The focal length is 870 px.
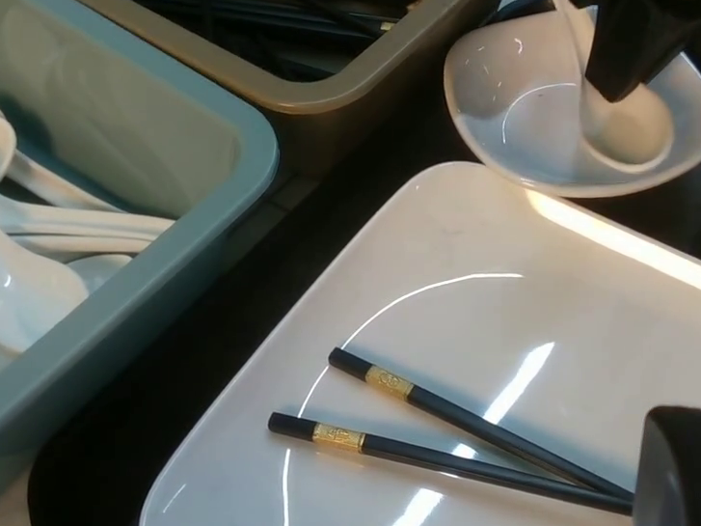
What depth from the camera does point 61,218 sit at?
0.39 m

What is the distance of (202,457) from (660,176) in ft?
0.77

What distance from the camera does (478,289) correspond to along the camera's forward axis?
37.8 centimetres

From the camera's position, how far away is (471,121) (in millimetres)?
416

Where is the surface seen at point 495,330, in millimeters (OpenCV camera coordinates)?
(61, 29, 366)

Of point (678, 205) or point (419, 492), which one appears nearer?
point (419, 492)

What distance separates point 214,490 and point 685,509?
0.26 m

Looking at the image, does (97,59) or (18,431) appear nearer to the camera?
(18,431)

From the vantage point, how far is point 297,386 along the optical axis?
1.156 feet

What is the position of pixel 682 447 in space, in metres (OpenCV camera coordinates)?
(0.037, 0.021, 0.097)

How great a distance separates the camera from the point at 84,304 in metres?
0.29

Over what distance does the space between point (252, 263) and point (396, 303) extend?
0.07m

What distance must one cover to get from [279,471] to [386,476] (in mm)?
40

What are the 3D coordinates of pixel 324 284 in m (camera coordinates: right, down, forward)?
(-0.011, 0.009, 0.374)

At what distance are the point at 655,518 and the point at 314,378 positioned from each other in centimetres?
27.3

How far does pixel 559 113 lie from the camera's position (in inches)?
17.47

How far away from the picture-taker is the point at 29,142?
0.45 meters

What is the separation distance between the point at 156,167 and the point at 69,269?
5.7cm

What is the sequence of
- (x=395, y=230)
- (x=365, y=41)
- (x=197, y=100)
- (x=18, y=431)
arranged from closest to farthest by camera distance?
(x=18, y=431), (x=197, y=100), (x=395, y=230), (x=365, y=41)

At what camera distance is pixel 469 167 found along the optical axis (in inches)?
15.69

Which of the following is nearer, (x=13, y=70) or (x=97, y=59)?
(x=97, y=59)

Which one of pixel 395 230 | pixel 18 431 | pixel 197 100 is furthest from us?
pixel 395 230

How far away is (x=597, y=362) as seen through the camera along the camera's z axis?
13.98 inches
